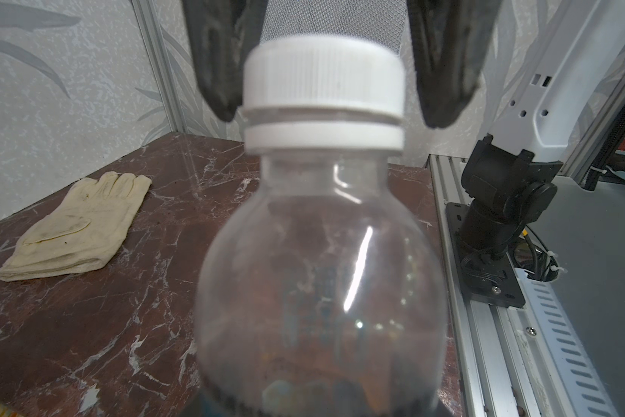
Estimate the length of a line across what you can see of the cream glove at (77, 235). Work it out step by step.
True span ≈ 23.1 cm
Opposite edges: (35, 278), (138, 175)
Span in the image = √((138 − 35)² + (278 − 175)²) = 146 px
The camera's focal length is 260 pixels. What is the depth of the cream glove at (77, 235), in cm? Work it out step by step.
Distance = focal length × true span / span in the image = 260 × 23.1 / 146 = 41.1 cm
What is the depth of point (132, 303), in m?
0.32
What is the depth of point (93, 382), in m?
0.25
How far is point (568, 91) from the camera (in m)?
0.24
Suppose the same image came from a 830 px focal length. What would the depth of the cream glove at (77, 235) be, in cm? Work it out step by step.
Distance = focal length × true span / span in the image = 830 × 23.1 / 146 = 131.3 cm
